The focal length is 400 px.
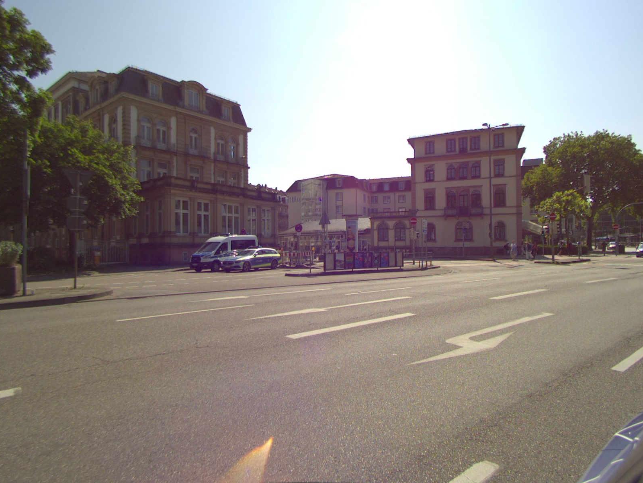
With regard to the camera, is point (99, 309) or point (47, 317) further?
point (99, 309)

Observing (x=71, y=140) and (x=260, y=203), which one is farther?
(x=260, y=203)

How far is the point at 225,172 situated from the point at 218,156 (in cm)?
190

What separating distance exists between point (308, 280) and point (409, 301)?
7324mm

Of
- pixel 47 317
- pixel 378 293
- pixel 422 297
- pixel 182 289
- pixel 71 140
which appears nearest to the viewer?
pixel 47 317

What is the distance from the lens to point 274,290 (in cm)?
1273

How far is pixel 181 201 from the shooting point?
1557 inches

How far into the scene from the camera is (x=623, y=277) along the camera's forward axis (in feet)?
51.6

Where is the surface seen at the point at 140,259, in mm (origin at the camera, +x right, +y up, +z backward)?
(-15834, -1540, -34409)

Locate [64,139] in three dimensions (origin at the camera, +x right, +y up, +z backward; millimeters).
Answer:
(-16759, 6388, -25397)

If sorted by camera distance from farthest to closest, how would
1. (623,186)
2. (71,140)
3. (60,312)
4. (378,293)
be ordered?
(623,186) > (71,140) > (378,293) > (60,312)

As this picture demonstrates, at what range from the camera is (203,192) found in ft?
116

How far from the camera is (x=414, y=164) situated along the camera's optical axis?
183 feet

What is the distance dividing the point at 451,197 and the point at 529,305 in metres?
47.8

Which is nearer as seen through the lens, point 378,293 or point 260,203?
point 378,293

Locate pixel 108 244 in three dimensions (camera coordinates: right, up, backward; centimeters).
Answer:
(-1751, -24, -3220)

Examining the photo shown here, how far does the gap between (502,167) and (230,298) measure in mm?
53235

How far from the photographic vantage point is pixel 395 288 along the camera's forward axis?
1280cm

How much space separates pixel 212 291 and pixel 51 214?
17.6 metres

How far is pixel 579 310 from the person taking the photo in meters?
8.22

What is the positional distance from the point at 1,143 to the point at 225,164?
34.4 meters

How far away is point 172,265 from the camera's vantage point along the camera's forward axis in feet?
105

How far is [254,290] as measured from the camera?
41.5 feet
